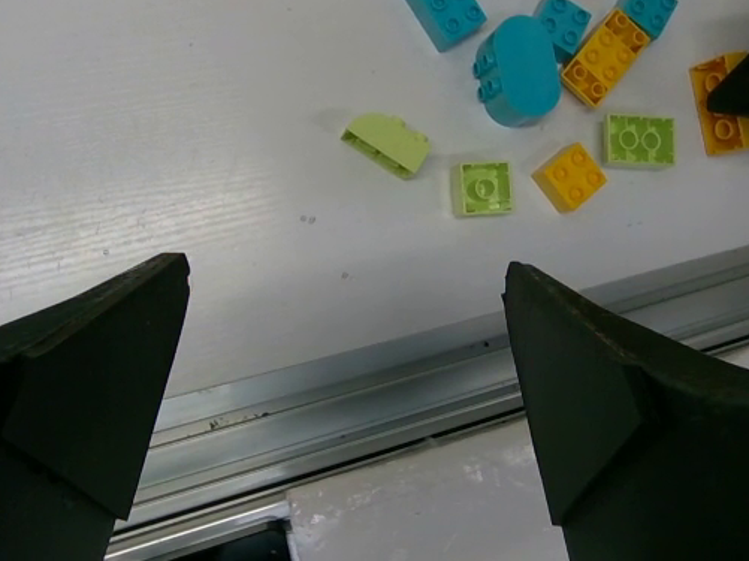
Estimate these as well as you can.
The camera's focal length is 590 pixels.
1. Camera-to-yellow brick @ [570, 178] range in inches? Number only.
14.4
2. how wide is the yellow brick @ [570, 178], more than 0.9 in? Yes or no?
yes
